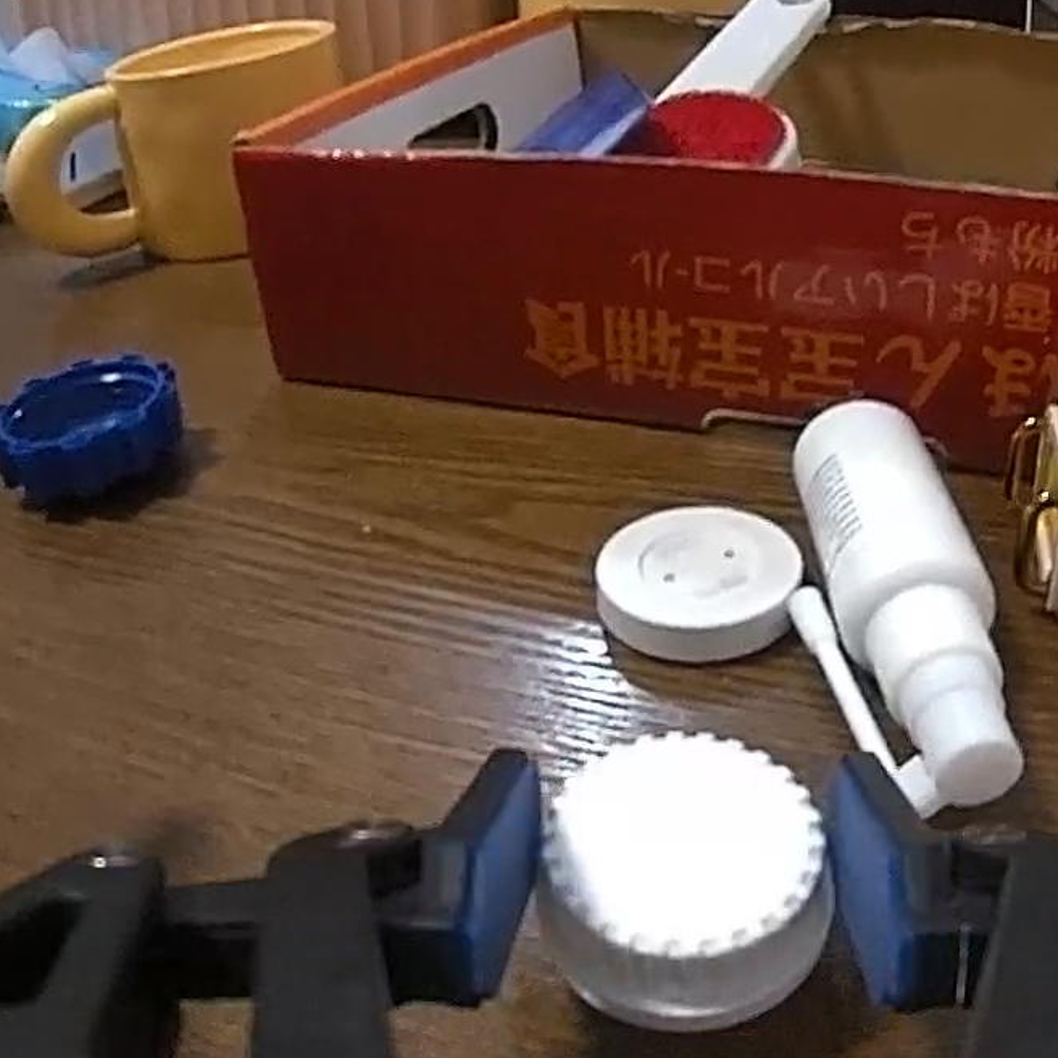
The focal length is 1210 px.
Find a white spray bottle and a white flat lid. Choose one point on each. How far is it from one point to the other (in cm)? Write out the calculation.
White spray bottle: pixel (900, 576), depth ≈ 20.2 cm
White flat lid: pixel (699, 584), depth ≈ 22.9 cm
Difference across the image ≈ 3.4 cm
Depth difference = 22.9 − 20.2 = 2.7 cm
Total distance = √(difference across the image² + depth difference²) = √(3.4² + 2.7²) = 4.3 cm
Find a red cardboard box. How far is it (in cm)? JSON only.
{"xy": [892, 318], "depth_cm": 26.1}
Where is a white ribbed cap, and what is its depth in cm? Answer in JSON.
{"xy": [683, 878], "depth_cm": 12.9}
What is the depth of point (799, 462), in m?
0.245
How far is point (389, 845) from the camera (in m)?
0.099
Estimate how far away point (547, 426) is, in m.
0.304
